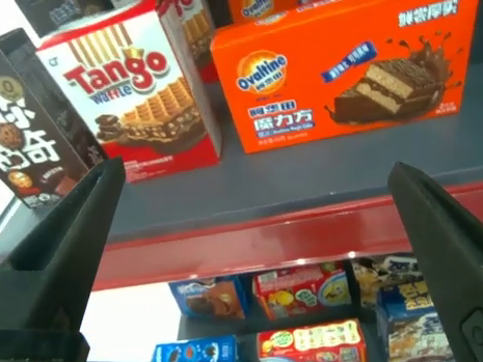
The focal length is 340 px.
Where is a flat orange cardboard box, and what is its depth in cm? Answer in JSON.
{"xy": [344, 78], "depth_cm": 24.6}
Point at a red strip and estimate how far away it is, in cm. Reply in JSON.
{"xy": [241, 244], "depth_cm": 25.2}
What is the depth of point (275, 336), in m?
0.508
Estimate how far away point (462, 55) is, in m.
0.229
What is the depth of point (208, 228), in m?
0.258
